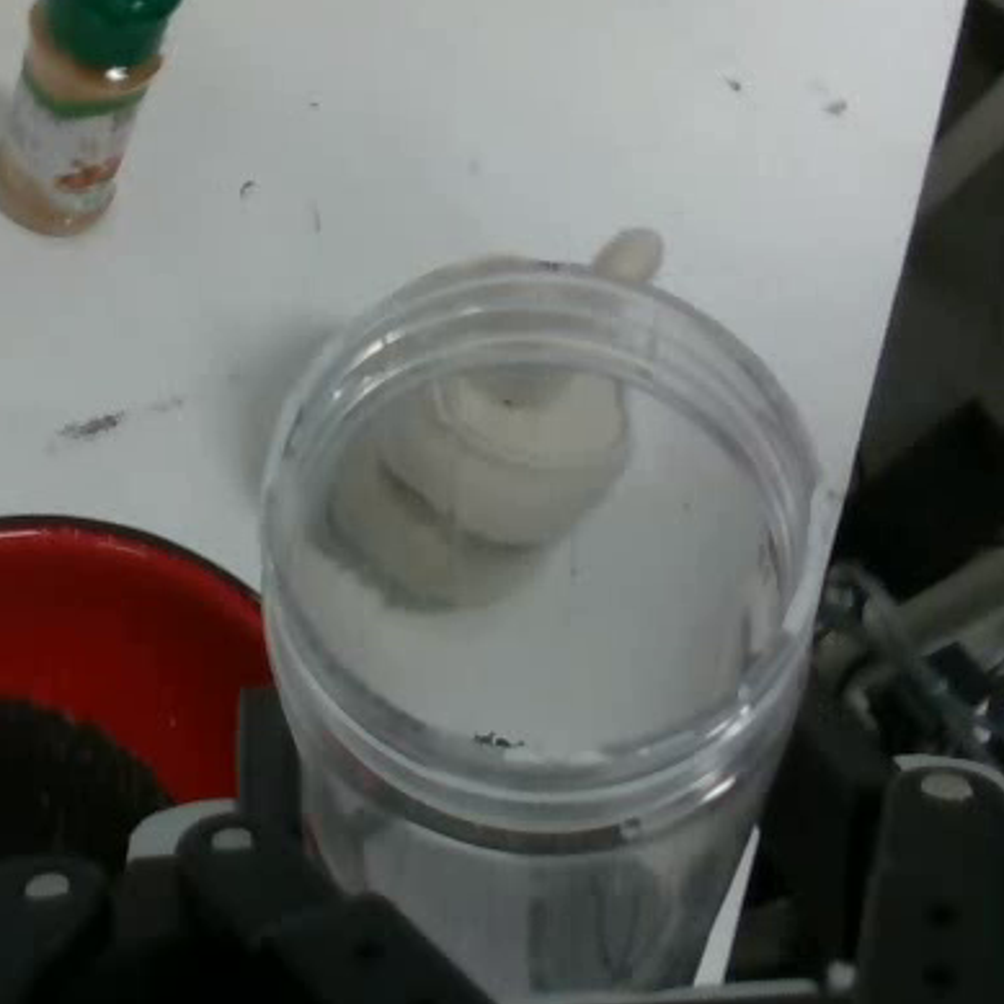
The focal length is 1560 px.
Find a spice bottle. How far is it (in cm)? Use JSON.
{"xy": [107, 3], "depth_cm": 39.3}
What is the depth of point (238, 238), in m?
0.50
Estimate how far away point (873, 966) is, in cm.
11.4
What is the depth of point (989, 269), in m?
1.47
